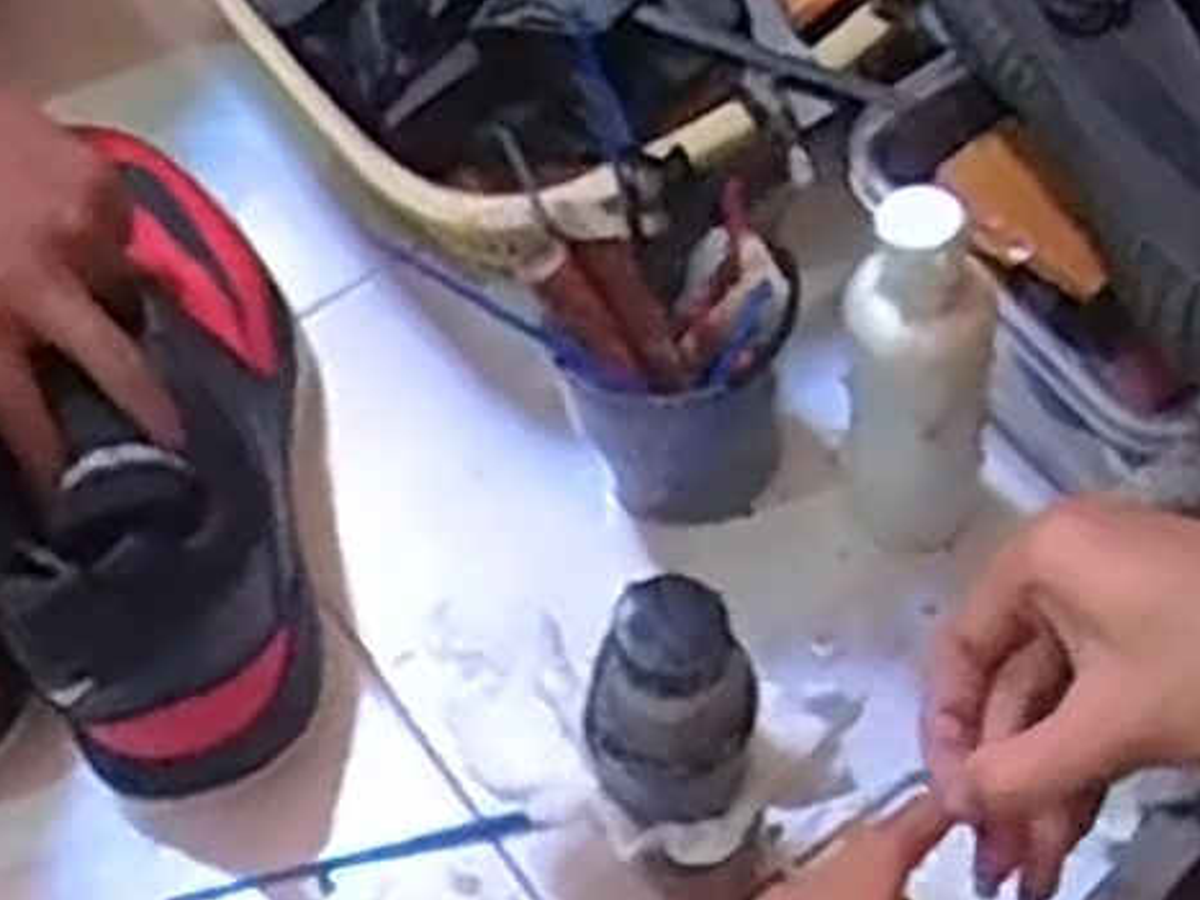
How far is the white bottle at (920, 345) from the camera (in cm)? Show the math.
Opposite edges: (920, 184), (920, 552)
Real size ≈ 12.1 cm
Size in pixels = 552 - 184 = 368 px
Focal length ≈ 2040 px
Depth = focal length · real size / size in pixels = 2040 · 12.1 / 368 = 67.1 cm
